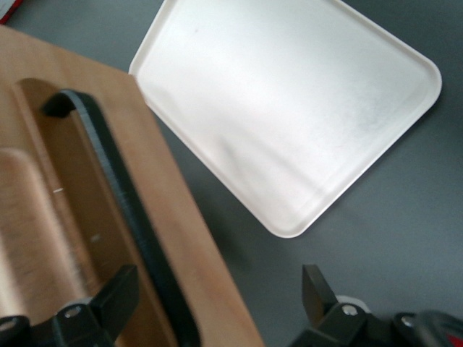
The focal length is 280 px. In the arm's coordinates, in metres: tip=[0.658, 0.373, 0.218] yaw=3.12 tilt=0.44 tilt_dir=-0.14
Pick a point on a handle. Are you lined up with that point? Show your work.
Handle: at (68, 100)
Going straight down, the gripper lands at: (303, 199)
Gap right in the image ≈ -0.109 m
Gap up in the image ≈ 0.103 m
Image right, in the arm's axes = (cos(yaw), sin(yaw)) = (cos(3.12), sin(3.12)) = (-1.000, 0.022)
Image up, in the arm's axes = (-sin(yaw), cos(yaw)) = (-0.022, -1.000)
Move = gap right × image right + gap up × image up = -0.109 × (-1.000, 0.022) + 0.103 × (-0.022, -1.000) = (0.107, -0.105) m
New position = tip + move = (0.658, 0.373) + (0.107, -0.105) = (0.765, 0.268) m
Length of the move = √(0.107² + (-0.105)²) = 0.150 m
Lined up (within 0.02 m)? 0.150 ≥ 0.02, so no
